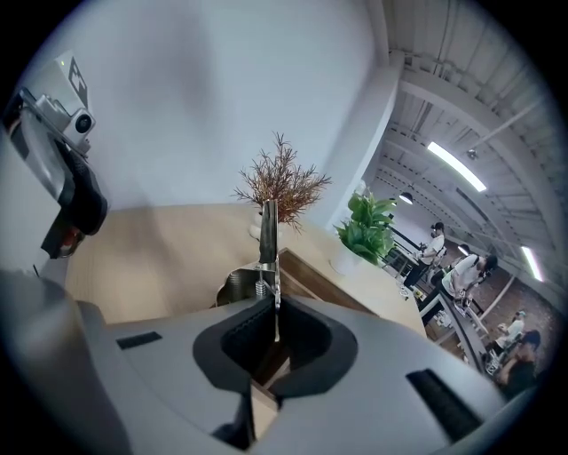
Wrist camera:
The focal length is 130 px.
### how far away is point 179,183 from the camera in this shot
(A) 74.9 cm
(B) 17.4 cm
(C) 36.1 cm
(C)

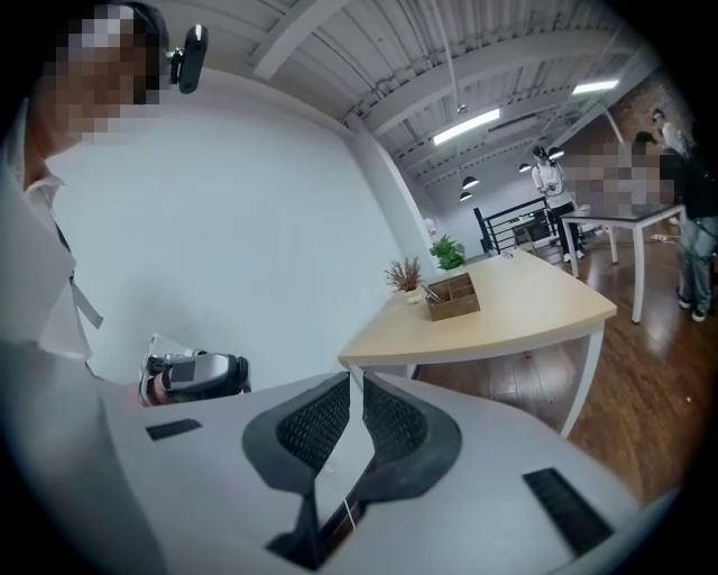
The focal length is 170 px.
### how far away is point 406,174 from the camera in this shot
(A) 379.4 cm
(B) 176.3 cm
(A)

